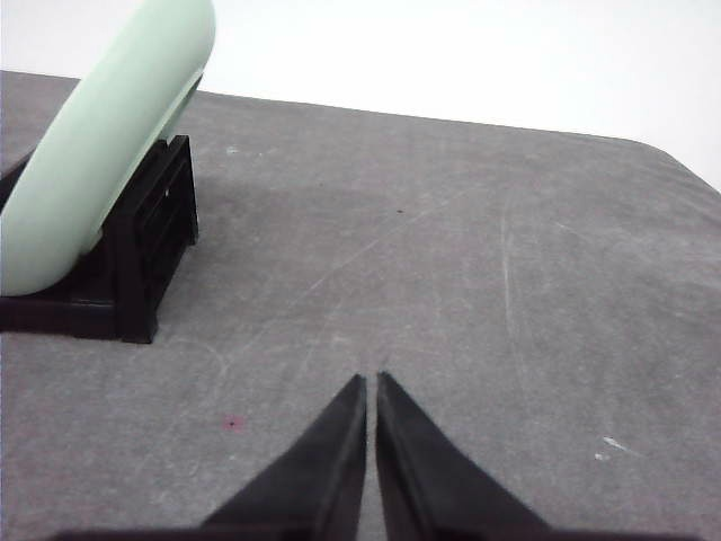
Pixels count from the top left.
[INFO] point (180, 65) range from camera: 22.8 cm
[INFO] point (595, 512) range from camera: 23.2 cm
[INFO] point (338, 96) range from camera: 67.3 cm
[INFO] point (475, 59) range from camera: 64.2 cm
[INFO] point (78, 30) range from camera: 63.9 cm
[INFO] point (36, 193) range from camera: 19.9 cm
